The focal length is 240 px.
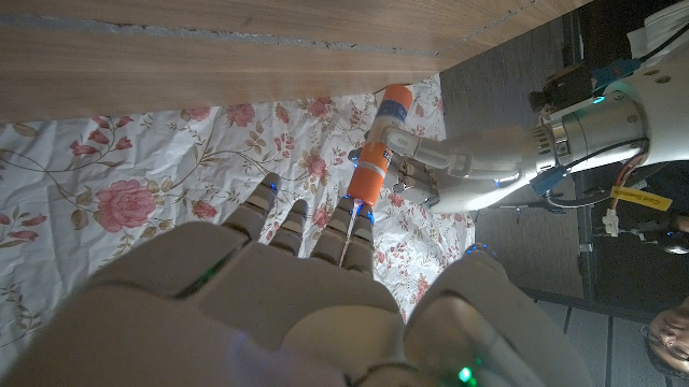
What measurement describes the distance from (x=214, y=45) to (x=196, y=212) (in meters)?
0.308

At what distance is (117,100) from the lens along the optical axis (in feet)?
1.188

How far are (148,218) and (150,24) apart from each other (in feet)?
1.080

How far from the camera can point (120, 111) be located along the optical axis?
40.0cm

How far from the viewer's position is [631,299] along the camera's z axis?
4.817 feet

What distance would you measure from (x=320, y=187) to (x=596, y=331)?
6.518ft

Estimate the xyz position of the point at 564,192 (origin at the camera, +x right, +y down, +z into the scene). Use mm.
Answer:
(1382, -54, 1543)

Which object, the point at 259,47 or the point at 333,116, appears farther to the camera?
the point at 333,116

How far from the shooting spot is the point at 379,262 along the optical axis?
760 millimetres

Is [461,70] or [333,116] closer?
[333,116]

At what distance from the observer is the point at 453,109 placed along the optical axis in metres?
1.866

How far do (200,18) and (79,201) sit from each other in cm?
35.6

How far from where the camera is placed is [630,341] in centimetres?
138.2

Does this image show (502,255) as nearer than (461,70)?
No

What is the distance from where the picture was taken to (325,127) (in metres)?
0.665

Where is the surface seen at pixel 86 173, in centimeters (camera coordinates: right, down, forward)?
(-42.4, -4.3, 39.0)

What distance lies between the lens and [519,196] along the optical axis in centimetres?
172.6

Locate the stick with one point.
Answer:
(379, 145)
